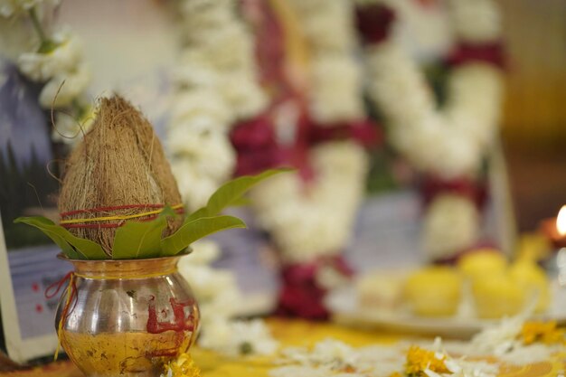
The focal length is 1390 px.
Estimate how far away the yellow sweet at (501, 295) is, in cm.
134.4
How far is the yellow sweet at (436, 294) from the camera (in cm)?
137.9
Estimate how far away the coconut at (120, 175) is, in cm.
110.3
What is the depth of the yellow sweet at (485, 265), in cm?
146.7
